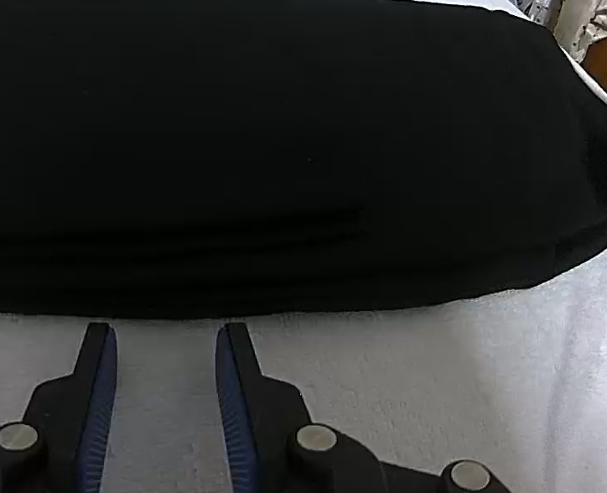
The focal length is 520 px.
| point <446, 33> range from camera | 0.28 metres |
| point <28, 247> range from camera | 0.12 metres |
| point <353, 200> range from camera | 0.17 metres |
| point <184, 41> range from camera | 0.20 metres |
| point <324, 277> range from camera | 0.15 metres |
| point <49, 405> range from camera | 0.08 metres |
